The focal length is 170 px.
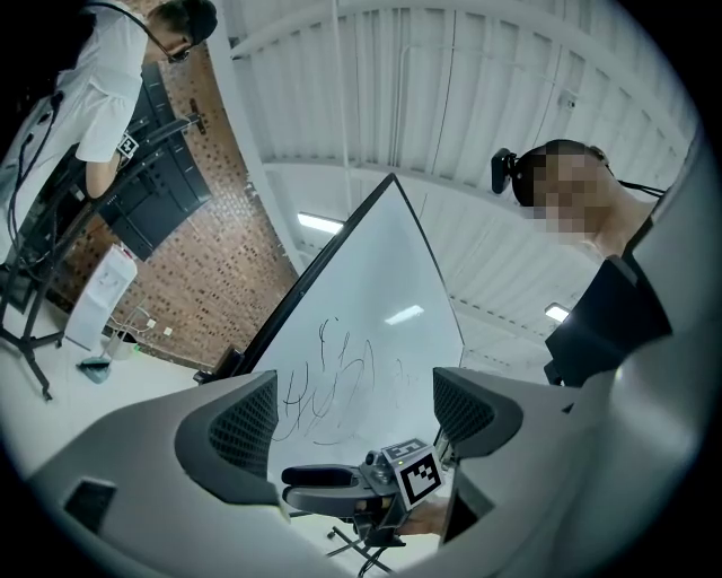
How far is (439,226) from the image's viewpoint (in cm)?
178.8

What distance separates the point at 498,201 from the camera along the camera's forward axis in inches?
45.91

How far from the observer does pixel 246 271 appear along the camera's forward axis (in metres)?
2.330

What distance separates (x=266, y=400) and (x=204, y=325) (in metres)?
2.790

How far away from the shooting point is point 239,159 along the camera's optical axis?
150.4 centimetres

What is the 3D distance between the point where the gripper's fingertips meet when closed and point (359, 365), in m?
0.250

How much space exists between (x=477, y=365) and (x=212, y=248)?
21.704 feet

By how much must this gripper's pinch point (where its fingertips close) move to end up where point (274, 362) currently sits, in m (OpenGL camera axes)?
(-0.127, -0.055, -0.105)

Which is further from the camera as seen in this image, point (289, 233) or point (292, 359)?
point (289, 233)

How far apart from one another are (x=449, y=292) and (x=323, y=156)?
2.662 m

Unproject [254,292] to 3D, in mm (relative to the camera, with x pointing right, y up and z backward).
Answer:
(-1768, -112, -2618)

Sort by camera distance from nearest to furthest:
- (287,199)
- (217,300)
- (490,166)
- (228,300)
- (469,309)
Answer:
(490,166) < (217,300) < (228,300) < (287,199) < (469,309)

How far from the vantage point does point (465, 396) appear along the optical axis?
0.057 meters

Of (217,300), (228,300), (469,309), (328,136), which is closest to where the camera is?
(328,136)

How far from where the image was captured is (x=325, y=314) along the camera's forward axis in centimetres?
28.0

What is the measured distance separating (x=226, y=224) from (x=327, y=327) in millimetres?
2342

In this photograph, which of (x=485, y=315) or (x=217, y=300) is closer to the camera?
(x=217, y=300)

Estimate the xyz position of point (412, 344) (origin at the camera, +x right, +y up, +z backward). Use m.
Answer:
(0.166, -0.182, -0.500)

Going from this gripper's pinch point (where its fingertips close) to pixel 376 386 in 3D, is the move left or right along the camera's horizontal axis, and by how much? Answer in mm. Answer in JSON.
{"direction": "right", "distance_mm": 34}

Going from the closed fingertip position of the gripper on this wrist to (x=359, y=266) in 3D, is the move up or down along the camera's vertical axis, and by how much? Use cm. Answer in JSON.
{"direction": "up", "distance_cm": 9.3}

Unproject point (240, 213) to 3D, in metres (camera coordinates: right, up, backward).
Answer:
(-1.557, 0.958, -1.884)

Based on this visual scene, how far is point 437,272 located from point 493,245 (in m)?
1.564

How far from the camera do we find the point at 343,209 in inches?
82.35

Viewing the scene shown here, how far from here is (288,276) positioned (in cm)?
328.8

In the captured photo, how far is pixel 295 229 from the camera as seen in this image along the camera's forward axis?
9.628ft

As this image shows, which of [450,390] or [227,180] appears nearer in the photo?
[450,390]

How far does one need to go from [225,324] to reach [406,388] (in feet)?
9.226
